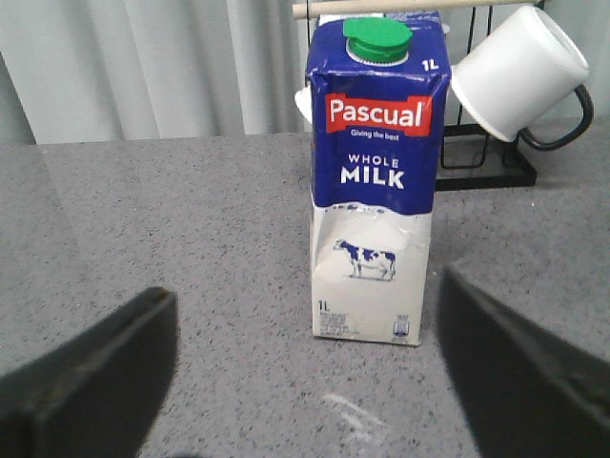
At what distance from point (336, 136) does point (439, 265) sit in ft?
0.641

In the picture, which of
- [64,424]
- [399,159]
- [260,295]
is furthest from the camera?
[260,295]

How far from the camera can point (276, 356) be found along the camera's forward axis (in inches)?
12.95

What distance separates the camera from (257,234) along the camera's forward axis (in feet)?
1.480

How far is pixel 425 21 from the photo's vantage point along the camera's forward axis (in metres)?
0.271

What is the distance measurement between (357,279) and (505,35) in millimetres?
265

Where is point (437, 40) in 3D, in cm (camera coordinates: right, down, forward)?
(7.0, -9.0, 25.2)

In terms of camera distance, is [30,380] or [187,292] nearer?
[30,380]

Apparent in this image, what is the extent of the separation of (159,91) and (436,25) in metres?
0.433

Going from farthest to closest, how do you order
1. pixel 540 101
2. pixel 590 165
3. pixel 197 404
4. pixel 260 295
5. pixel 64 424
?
1. pixel 590 165
2. pixel 540 101
3. pixel 260 295
4. pixel 197 404
5. pixel 64 424

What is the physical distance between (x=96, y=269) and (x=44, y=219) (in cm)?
12.0

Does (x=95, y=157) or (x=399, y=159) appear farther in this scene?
(x=95, y=157)

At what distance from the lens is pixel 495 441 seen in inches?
3.59

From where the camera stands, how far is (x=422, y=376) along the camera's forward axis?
309mm

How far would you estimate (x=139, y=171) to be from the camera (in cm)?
57.1

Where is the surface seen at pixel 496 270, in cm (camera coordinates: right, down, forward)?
(15.7, 5.0, 39.1)

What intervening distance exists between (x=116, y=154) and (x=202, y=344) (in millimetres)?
364

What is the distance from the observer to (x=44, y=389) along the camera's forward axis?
68 mm

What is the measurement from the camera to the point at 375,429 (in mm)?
280

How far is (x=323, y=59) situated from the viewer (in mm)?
241

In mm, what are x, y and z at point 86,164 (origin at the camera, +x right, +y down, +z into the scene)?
(-275, -57, 593)

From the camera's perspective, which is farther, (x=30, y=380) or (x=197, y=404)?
(x=197, y=404)

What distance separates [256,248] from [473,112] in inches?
9.16
